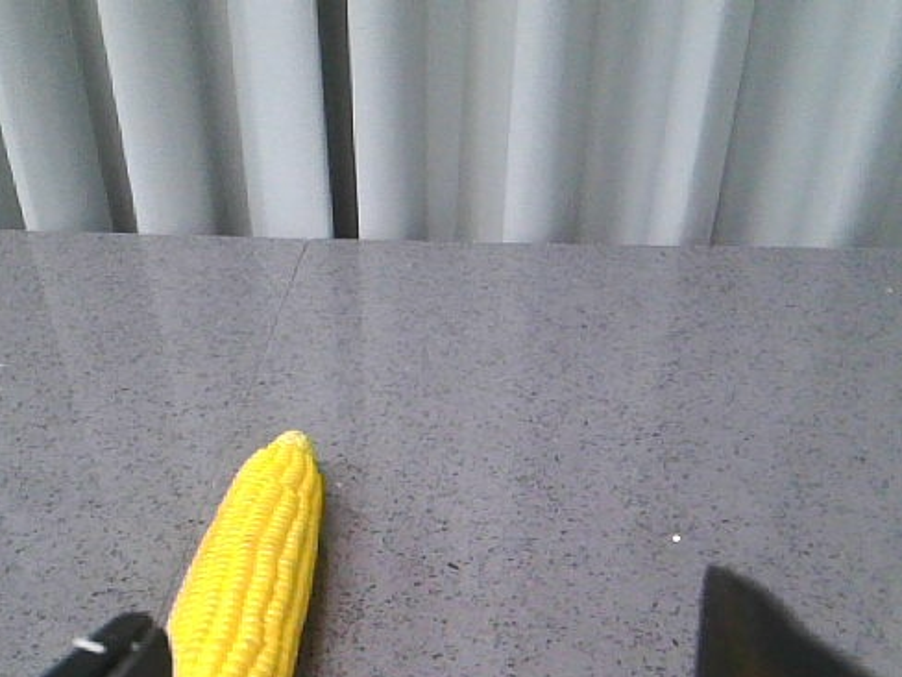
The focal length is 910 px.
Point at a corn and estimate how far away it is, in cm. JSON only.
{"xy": [237, 615], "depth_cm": 32.4}
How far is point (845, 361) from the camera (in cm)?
55.7
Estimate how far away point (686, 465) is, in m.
0.473
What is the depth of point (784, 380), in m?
0.540
